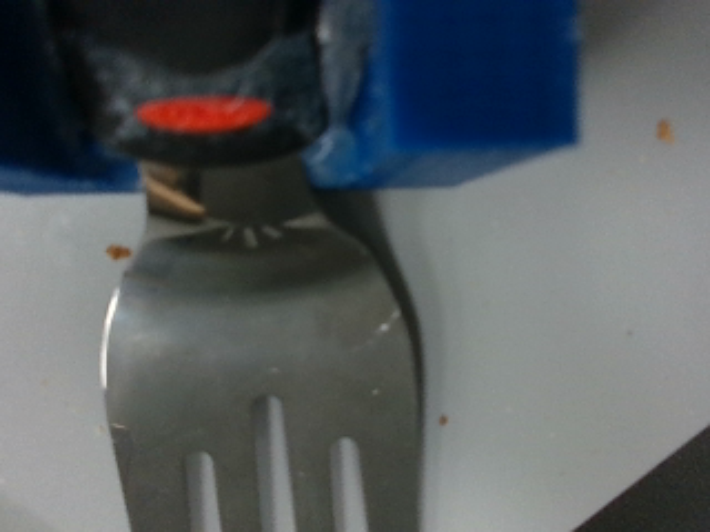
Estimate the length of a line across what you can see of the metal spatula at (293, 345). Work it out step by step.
Actual span ~ 4.0 cm
Endpoints: (105, 345), (411, 345)
Span in pixels = 411 - 105 = 306 px
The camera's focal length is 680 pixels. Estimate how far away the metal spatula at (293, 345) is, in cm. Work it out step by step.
Depth = focal length * actual span / span in pixels = 680 * 4.0 / 306 = 8.9 cm
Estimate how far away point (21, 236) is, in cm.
8.9
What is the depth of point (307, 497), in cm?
10.2
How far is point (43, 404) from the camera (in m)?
0.096
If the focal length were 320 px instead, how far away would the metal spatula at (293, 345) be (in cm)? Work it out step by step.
Depth = focal length * actual span / span in pixels = 320 * 4.0 / 306 = 4.2 cm
